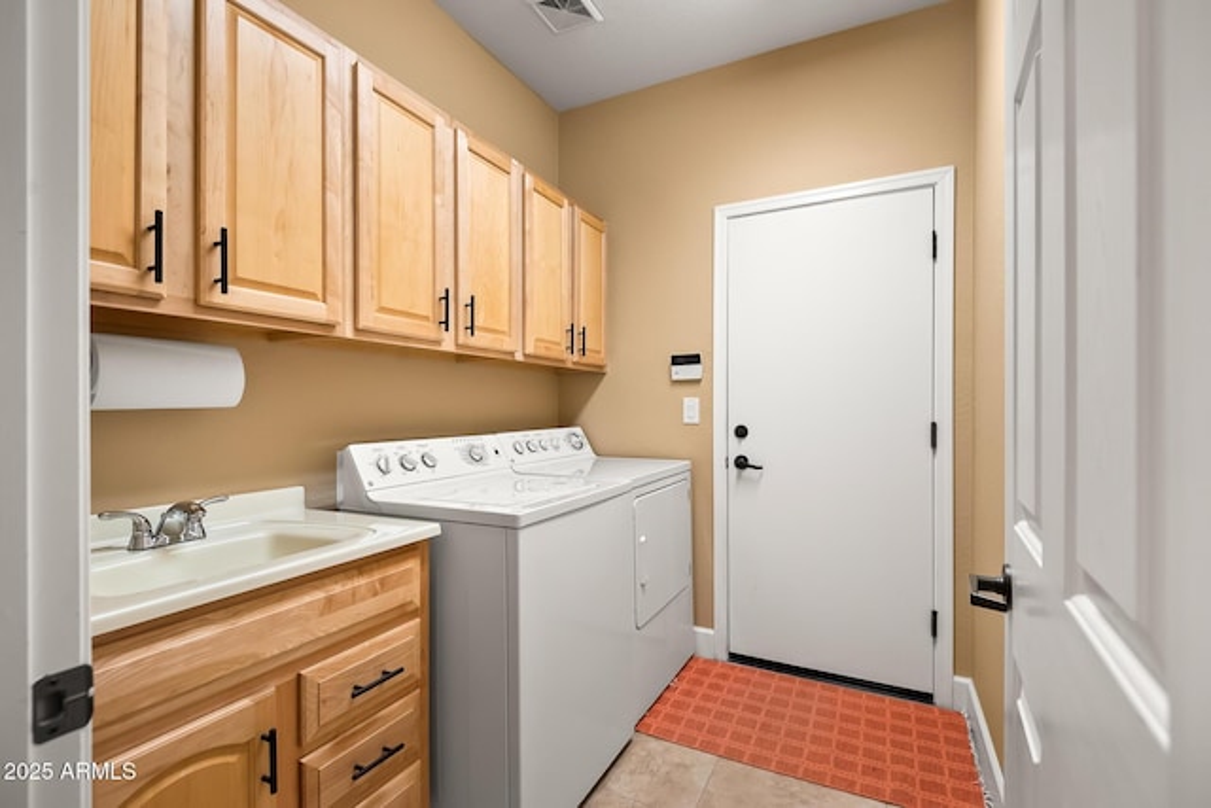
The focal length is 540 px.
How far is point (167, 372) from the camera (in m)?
1.25
